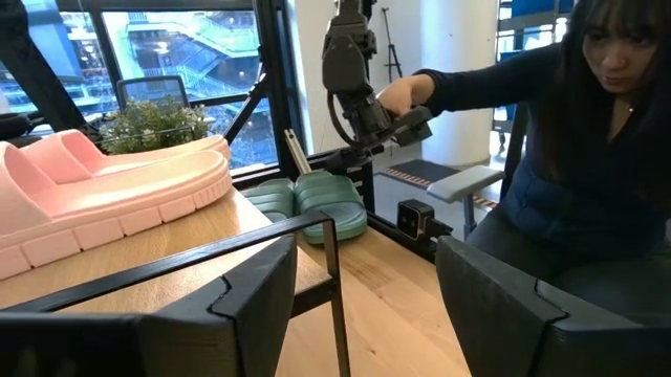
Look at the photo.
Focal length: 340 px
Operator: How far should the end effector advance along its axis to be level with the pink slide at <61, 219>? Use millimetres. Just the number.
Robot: 85
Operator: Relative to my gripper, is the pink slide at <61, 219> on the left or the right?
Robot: left
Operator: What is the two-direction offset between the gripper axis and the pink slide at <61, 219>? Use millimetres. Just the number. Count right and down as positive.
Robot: (-176, 28)
